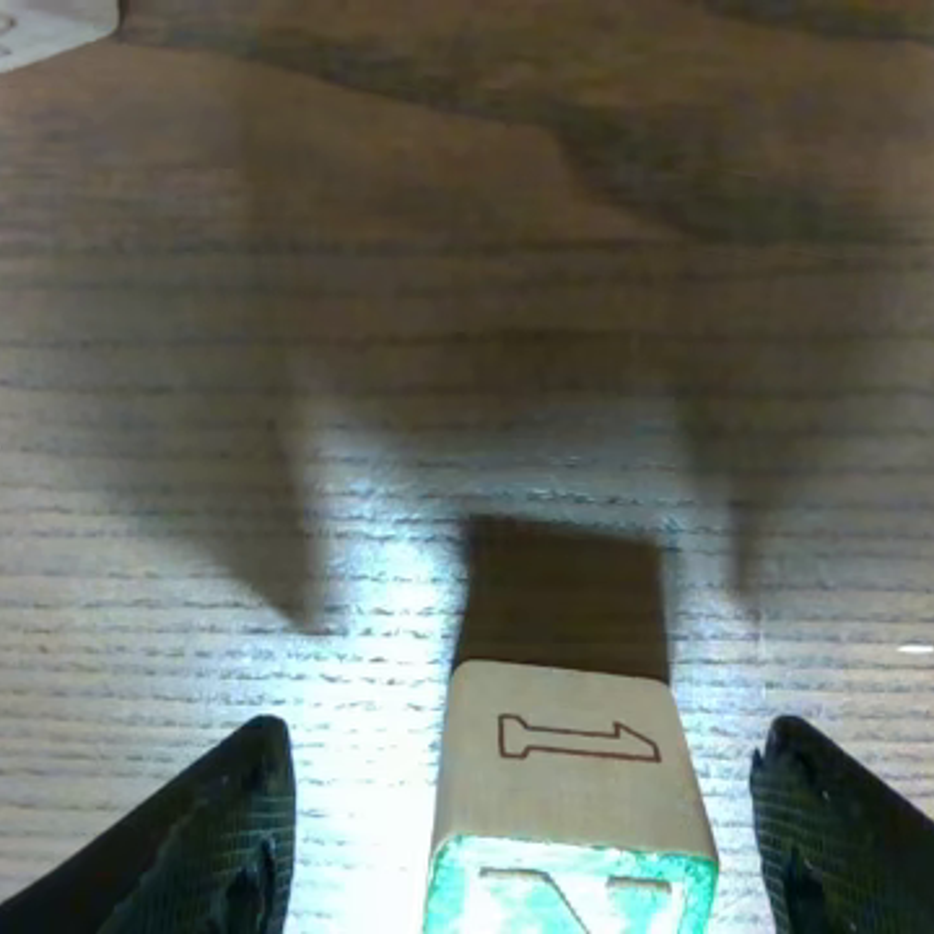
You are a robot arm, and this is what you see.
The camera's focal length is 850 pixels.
Seen from the wrist camera, the wooden block seen at (572, 844) is offset from the fingertips by 0.7 centimetres to the right.
